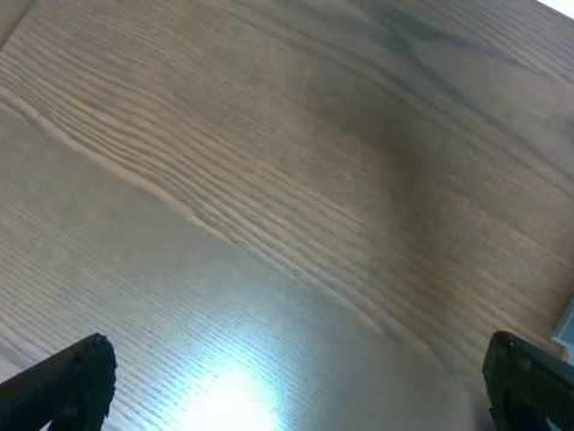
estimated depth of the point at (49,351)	35.2 cm
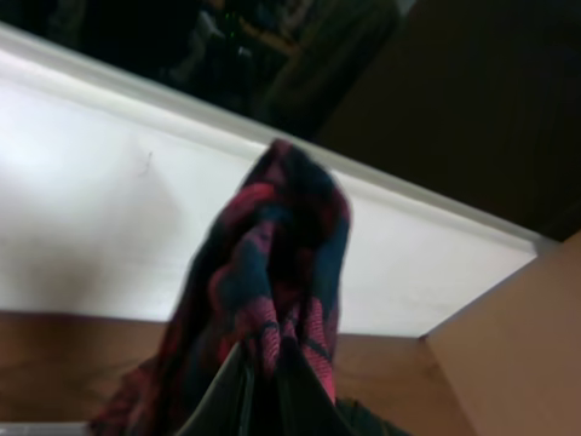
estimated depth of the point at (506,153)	73.5 cm
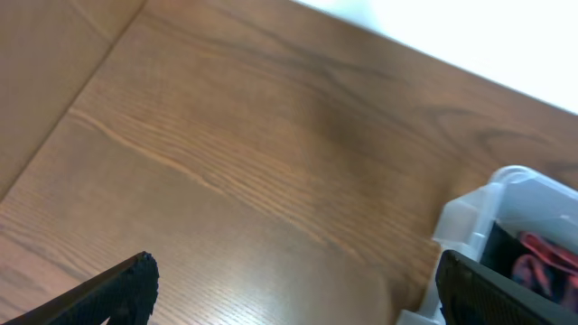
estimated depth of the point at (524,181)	30.8 cm
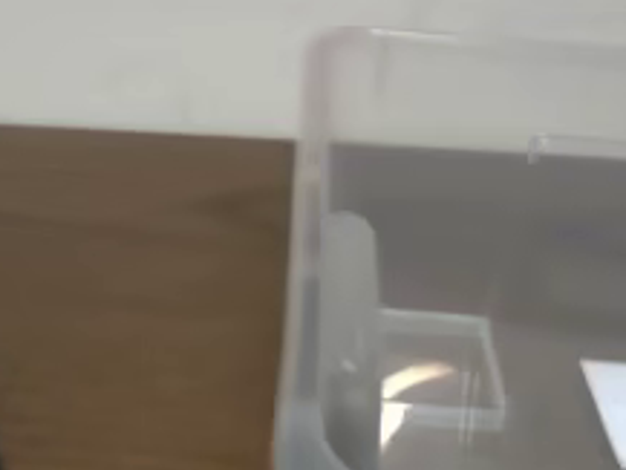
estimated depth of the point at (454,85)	39.1 cm
